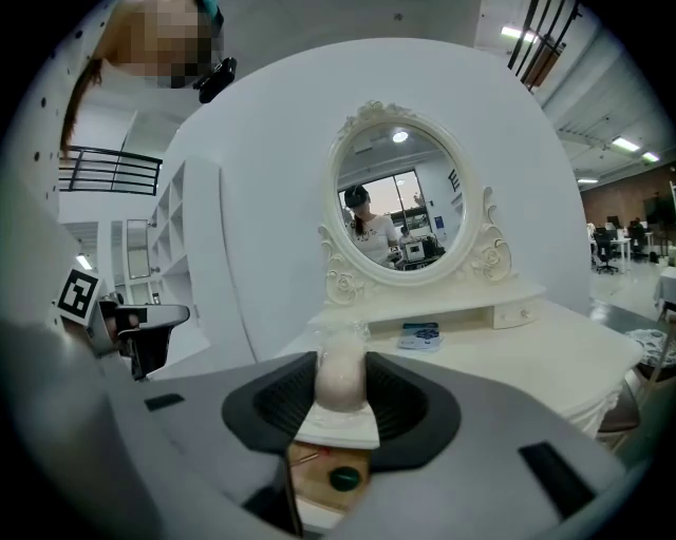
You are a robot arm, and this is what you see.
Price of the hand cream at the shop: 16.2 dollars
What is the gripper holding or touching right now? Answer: A pale, rounded object
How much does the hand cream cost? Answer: 16.2 dollars
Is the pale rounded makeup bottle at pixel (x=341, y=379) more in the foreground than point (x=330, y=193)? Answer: Yes
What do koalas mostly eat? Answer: Koalas mostly eat eucalyptus leaves.
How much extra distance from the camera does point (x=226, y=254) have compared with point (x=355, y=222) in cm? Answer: 29.1
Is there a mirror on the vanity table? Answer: Yes, there is a mirror on the vanity table.
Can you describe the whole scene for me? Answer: A gripper with dark jaws is in front of a cream vanity table with an ornate oval mirror, set against a white wall. The mirror reflects a person wearing a dark headset, and white shelves stand to the left. On the right, the room opens into an office area with desks and chairs.
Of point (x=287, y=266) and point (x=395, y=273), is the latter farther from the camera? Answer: No
